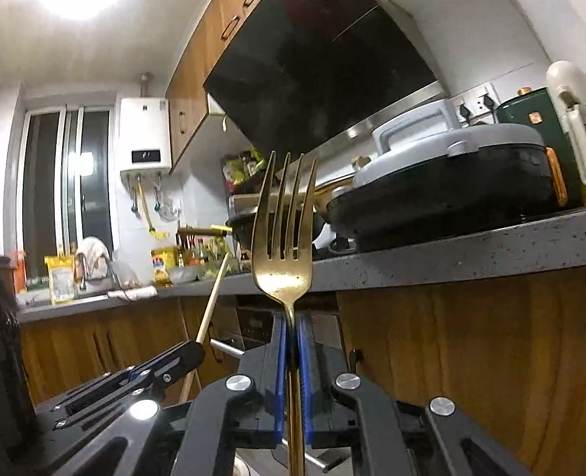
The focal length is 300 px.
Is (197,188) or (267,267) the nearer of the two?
(267,267)

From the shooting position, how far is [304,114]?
109.6 cm

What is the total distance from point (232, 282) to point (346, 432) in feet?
2.12

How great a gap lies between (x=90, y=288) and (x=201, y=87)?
4.103 feet

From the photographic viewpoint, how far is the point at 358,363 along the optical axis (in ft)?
1.37

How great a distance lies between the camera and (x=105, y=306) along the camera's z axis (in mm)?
1090

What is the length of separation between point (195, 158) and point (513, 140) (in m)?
1.76

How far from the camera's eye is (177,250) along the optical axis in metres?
1.68

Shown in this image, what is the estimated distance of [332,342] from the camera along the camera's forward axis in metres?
0.46

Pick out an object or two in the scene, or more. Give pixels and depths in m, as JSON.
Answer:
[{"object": "gold fork", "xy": [284, 230], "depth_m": 0.156}]

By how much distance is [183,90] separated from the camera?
155.0 cm

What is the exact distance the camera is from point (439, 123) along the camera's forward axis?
13.20 inches

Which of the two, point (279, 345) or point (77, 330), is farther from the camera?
point (77, 330)

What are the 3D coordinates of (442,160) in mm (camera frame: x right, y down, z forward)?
(139, -73, 247)

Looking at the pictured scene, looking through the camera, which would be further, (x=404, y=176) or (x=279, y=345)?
(x=404, y=176)

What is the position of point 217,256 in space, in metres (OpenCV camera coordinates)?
(-0.430, 0.102, 1.654)

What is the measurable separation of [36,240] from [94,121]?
983 millimetres

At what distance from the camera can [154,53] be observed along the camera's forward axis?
5.336 feet
